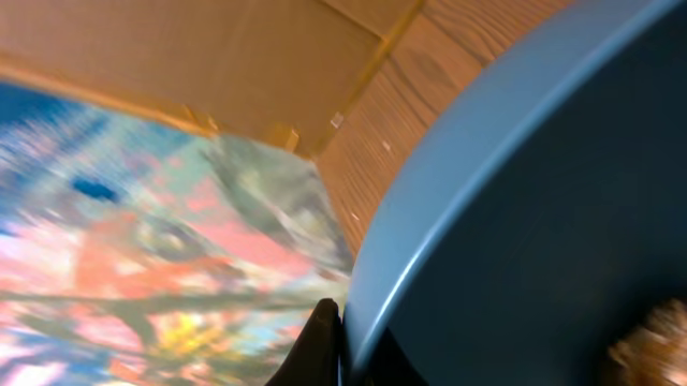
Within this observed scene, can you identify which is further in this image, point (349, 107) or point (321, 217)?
point (321, 217)

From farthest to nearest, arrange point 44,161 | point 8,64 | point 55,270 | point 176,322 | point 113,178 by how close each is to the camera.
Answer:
point 176,322, point 55,270, point 113,178, point 44,161, point 8,64

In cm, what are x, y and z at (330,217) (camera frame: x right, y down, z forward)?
(-3.4, 4.9, 72.4)

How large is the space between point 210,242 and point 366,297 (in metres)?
0.65

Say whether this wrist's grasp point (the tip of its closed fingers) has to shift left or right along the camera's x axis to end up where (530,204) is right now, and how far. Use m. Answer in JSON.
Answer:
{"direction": "right", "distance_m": 0.058}

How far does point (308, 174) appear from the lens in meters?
0.61

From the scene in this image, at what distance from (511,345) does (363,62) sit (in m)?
0.42

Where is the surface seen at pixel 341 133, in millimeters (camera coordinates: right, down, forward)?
(-7, -89, 520)

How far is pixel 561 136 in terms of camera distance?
0.10 metres

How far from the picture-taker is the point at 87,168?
470 mm

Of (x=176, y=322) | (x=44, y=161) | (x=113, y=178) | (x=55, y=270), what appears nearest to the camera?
(x=44, y=161)

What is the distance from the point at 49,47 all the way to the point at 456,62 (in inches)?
16.56

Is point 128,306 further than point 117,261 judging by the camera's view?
Yes

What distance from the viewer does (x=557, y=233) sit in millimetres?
116

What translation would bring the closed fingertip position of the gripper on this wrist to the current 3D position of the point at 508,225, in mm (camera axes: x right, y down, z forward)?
(52, -24, 14)

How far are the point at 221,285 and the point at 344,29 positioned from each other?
0.61 meters

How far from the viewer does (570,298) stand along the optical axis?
5.16 inches

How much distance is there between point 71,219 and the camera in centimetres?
52.1

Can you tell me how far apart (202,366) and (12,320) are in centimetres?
54.8

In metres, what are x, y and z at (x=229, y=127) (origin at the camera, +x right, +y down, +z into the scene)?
(-0.164, -0.093, 0.487)

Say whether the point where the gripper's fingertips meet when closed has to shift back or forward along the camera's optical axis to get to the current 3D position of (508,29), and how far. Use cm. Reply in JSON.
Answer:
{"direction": "forward", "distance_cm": 23.8}

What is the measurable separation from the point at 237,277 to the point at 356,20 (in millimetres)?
588

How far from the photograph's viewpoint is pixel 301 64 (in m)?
0.45

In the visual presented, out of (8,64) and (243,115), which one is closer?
(8,64)

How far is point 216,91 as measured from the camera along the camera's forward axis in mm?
442

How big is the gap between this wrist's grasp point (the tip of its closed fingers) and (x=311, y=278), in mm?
818

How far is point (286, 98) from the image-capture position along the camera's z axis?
48.2 cm
